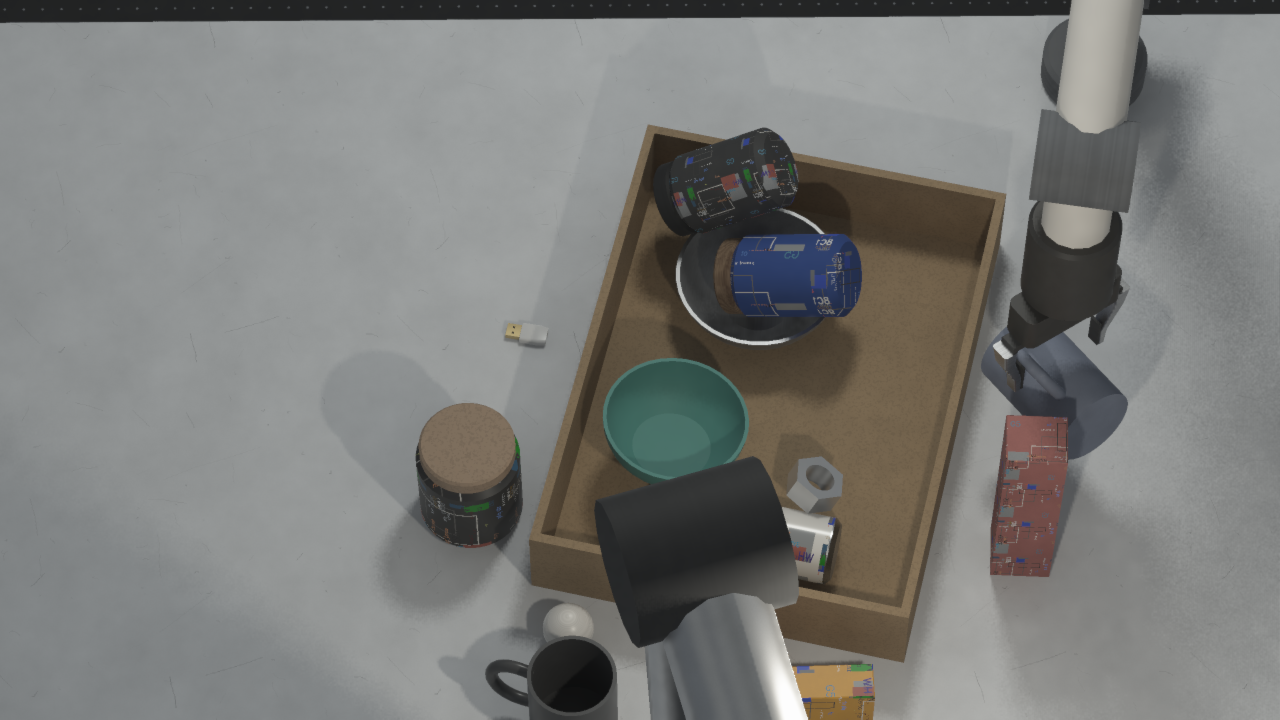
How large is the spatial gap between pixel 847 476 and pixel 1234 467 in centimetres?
31.1

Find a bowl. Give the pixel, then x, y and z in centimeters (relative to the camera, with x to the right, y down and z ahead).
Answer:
(674,419), at (2.8, 4.8, 332.2)

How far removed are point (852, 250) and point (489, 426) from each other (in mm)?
332

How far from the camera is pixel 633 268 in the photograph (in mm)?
3434

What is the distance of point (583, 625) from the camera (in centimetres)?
322.7

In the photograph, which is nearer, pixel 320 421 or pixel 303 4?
pixel 320 421

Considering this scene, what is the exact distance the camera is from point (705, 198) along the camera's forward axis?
131.46 inches

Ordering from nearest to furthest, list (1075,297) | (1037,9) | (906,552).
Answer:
(1075,297) → (906,552) → (1037,9)

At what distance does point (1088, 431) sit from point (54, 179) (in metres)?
0.904

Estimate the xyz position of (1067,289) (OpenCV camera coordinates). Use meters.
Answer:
(0.318, -0.052, 3.089)

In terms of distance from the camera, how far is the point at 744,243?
3.342 meters

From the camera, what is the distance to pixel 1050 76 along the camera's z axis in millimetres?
3499

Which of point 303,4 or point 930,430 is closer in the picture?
point 930,430

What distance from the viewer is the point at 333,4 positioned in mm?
4672

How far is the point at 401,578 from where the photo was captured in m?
3.289

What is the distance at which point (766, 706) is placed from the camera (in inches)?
103.35

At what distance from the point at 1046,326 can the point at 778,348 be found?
0.326m

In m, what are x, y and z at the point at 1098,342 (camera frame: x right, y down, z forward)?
(0.356, -0.014, 3.225)
